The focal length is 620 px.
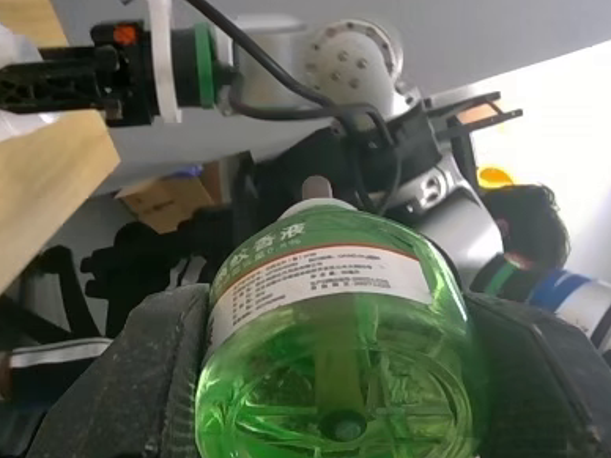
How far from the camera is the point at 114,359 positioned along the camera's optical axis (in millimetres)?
73

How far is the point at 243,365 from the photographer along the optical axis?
83mm

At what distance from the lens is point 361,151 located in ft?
1.229

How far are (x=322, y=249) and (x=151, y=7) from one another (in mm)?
308

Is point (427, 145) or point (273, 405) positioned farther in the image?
point (427, 145)

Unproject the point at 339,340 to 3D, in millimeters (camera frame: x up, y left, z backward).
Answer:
(-15, -4, -80)

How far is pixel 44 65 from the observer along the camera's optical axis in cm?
35.2

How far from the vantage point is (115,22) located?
362mm

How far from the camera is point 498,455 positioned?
8.5 centimetres

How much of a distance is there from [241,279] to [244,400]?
18mm

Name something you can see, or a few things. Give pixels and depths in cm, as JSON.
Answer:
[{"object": "bottle", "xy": [337, 359], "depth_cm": 8.2}]

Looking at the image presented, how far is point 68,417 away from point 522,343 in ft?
0.181

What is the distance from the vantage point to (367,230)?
97mm

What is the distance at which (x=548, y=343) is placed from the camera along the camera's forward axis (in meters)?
0.076

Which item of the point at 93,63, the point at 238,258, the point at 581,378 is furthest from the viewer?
the point at 93,63

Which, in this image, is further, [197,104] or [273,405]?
[197,104]

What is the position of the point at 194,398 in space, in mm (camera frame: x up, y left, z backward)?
(-23, 15, -82)
